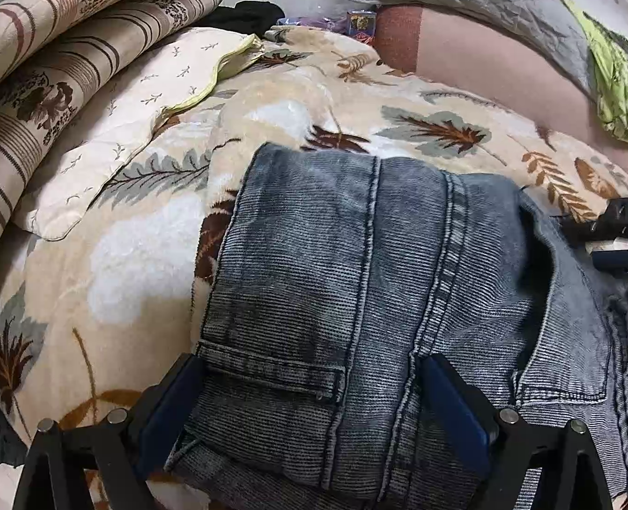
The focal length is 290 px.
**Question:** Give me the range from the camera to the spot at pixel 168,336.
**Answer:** 11.9 cm.

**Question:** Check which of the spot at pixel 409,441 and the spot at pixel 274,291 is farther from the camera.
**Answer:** The spot at pixel 274,291.

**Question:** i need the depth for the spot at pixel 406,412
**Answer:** 8.3 cm.

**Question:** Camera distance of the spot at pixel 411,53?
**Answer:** 45.2 cm.

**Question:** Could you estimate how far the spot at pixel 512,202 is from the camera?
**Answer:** 11.8 cm.

